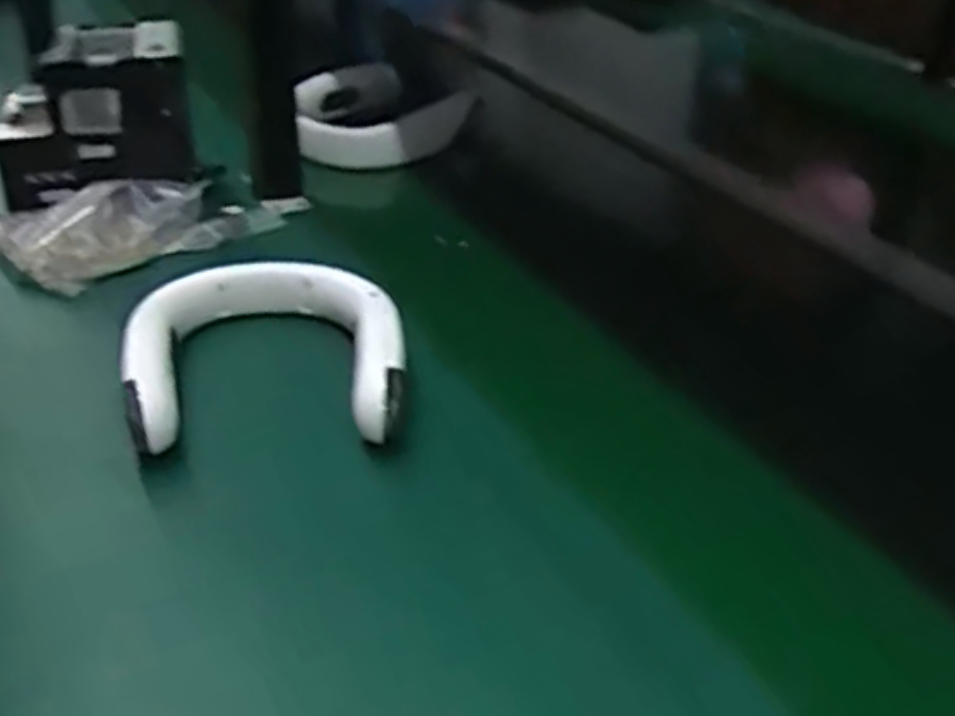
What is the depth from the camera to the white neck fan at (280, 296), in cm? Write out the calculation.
Edge pixels: (119, 364), (405, 348)
True size across the line of sight ≈ 19.9 cm
Size in pixels = √((405 − 119)² + (364 − 348)²) = 286 px
Focal length ≈ 1000 px
Depth = focal length × true size ÷ size in pixels = 1000 × 19.9 ÷ 286 = 69.6 cm
